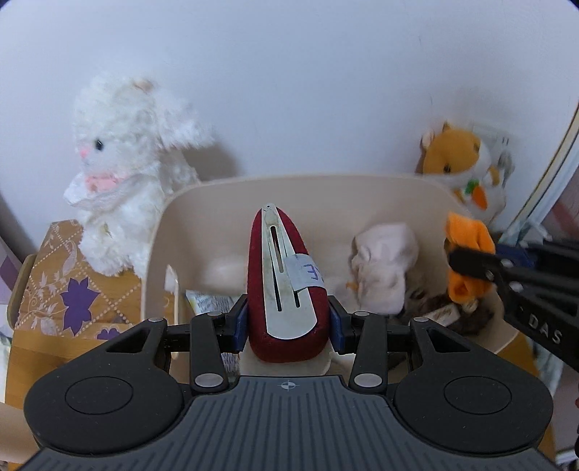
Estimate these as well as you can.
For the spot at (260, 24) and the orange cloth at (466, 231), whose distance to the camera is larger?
the spot at (260, 24)
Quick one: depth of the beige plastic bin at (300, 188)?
roughly 25.7 centimeters
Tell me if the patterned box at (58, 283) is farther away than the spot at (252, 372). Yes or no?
yes
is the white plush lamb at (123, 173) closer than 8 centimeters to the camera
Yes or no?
no
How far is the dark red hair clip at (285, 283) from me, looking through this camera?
roughly 13.3 centimeters
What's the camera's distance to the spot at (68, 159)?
roughly 26.9 centimeters
